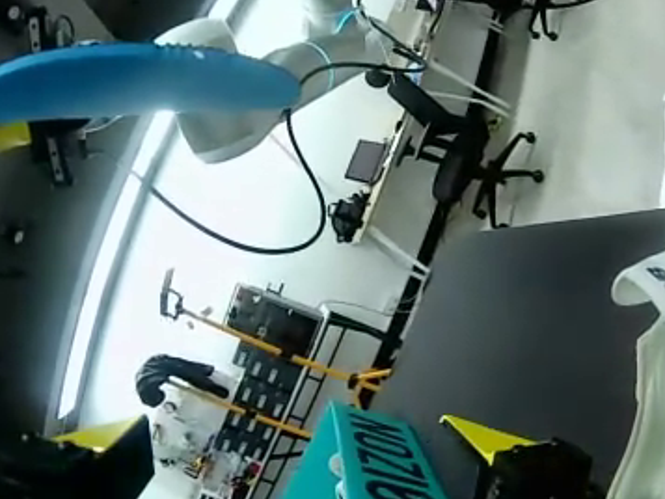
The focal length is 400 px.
Judging from the image, how far is the spot at column 118, row 347 from the spot at column 142, row 153, in meters? Just the number. Answer: 1.77
What's the camera depth reading for the spot at column 317, row 280, in meters? Just the number. Answer: 3.23
Depth to the spot at column 341, row 103, please. In meters, please. Just the number. Answer: 3.24
Camera-to-spot at column 142, row 153 range, in meters? Just the number. Answer: 2.91
Find the distance between the spot at column 73, row 390 and the spot at column 498, row 220. In meters, please. Just the number. Answer: 3.69
Going by depth from the camera, is the spot at column 118, row 347 the nearer one relative to the spot at column 570, row 53? Answer yes or no. Answer: no
How do the spot at column 73, row 390 and the spot at column 498, row 220 compare, which is closer to the camera? Answer: spot at column 498, row 220
